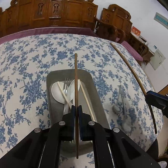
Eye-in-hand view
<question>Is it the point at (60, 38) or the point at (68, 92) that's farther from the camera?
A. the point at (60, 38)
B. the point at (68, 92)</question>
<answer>A. the point at (60, 38)</answer>
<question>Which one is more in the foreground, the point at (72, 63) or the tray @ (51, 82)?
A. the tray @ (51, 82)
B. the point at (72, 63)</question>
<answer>A. the tray @ (51, 82)</answer>
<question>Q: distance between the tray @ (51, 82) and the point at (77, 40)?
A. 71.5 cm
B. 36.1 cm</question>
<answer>B. 36.1 cm</answer>
